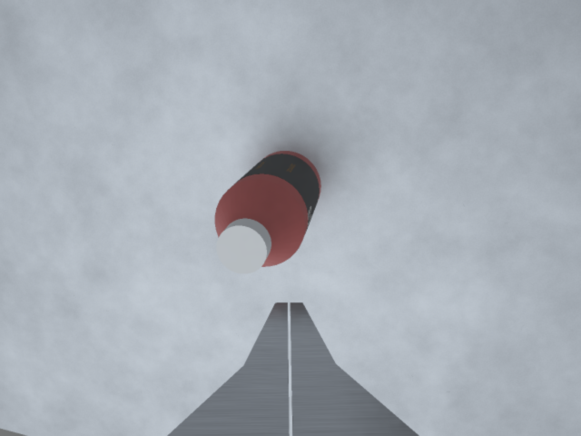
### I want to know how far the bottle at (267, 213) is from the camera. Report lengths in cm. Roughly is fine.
I'd estimate 29 cm.

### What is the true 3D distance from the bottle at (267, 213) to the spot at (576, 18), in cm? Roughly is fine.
It's about 27 cm.

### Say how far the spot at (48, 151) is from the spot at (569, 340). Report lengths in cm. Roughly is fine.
50 cm

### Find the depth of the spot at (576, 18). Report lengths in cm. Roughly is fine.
About 34 cm from the camera.

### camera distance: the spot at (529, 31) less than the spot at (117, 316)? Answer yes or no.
Yes

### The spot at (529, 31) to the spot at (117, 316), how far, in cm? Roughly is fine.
Close to 45 cm.

